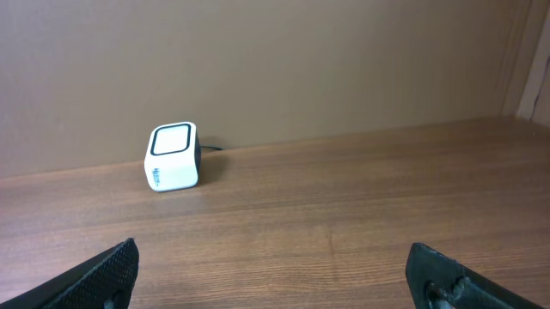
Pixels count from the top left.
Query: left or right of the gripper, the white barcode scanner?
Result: left
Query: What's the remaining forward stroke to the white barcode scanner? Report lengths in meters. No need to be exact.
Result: 0.37
